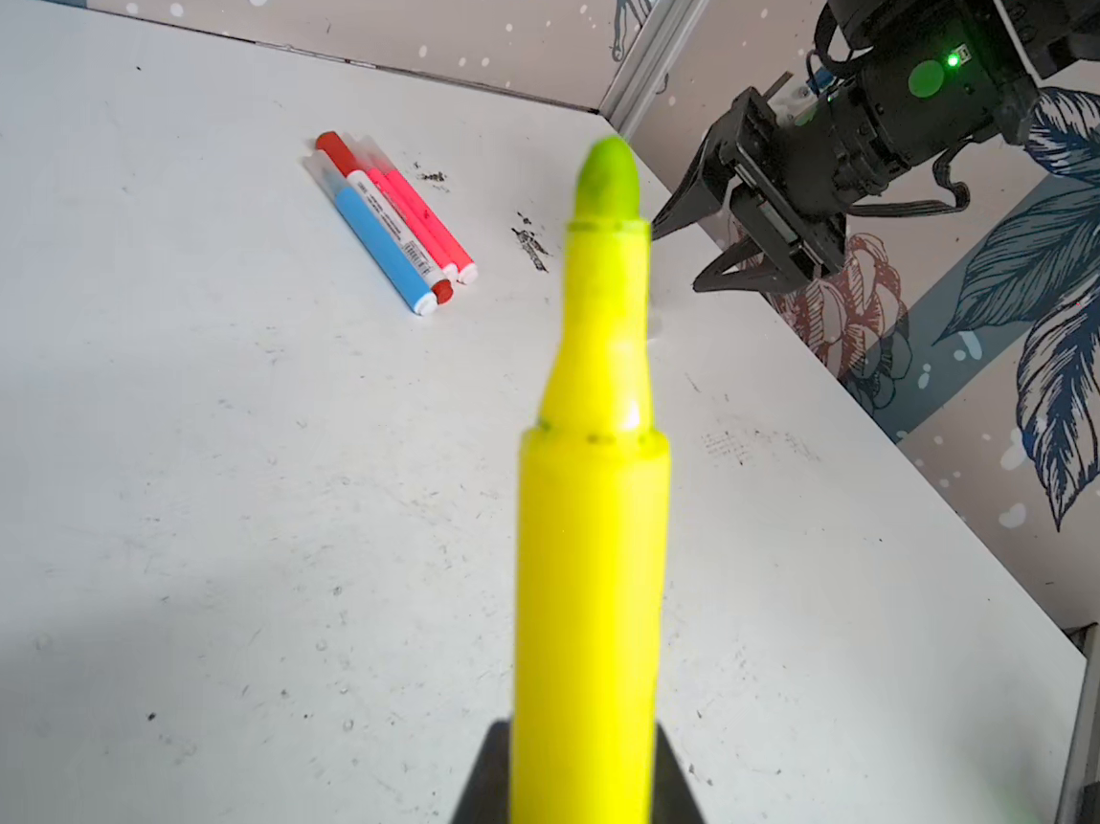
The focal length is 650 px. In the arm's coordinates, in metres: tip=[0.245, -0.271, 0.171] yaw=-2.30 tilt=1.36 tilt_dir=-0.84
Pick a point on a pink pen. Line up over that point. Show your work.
Pink pen: pixel (367, 144)
Where the gripper would land: below the picture
Gap right in the picture ≈ -0.084 m
Gap up in the picture ≈ 0.417 m
Picture right, in the arm's axes = (cos(yaw), sin(yaw)) = (cos(-2.30), sin(-2.30)) = (-0.666, -0.746)
Picture up, in the arm's axes = (-sin(yaw), cos(yaw)) = (0.746, -0.666)
Move = gap right × picture right + gap up × picture up = -0.084 × (-0.666, -0.746) + 0.417 × (0.746, -0.666) = (0.367, -0.215) m
Target = tip + move = (0.245, -0.271) + (0.367, -0.215) = (0.612, -0.486) m
Distance to move = √(0.367² + (-0.215)²) = 0.425 m
Lined up before the move (within 0.02 m)? 0.425 ≥ 0.02, so no
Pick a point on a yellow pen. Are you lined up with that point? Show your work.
Yellow pen: pixel (596, 455)
Where the gripper would land: below the picture
Gap right in the picture ≈ -0.023 m
Gap up in the picture ≈ 0.003 m
Picture right, in the arm's axes = (cos(yaw), sin(yaw)) = (cos(-2.30), sin(-2.30)) = (-0.666, -0.746)
Picture up, in the arm's axes = (-sin(yaw), cos(yaw)) = (0.746, -0.666)
Move = gap right × picture right + gap up × picture up = -0.023 × (-0.666, -0.746) + 0.003 × (0.746, -0.666) = (0.018, 0.015) m
Target = tip + move = (0.245, -0.271) + (0.018, 0.015) = (0.263, -0.256) m
Distance to move = √(0.018² + 0.015²) = 0.023 m
Lined up (within 0.02 m)? 0.023 ≥ 0.02, so no
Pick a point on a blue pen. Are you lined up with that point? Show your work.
Blue pen: pixel (347, 199)
Where the gripper would land: below the picture
Gap right in the picture ≈ -0.080 m
Gap up in the picture ≈ 0.347 m
Picture right, in the arm's axes = (cos(yaw), sin(yaw)) = (cos(-2.30), sin(-2.30)) = (-0.666, -0.746)
Picture up, in the arm's axes = (-sin(yaw), cos(yaw)) = (0.746, -0.666)
Move = gap right × picture right + gap up × picture up = -0.080 × (-0.666, -0.746) + 0.347 × (0.746, -0.666) = (0.312, -0.171) m
Target = tip + move = (0.245, -0.271) + (0.312, -0.171) = (0.557, -0.442) m
Distance to move = √(0.312² + (-0.171)²) = 0.356 m
Lined up (within 0.02 m)? 0.356 ≥ 0.02, so no
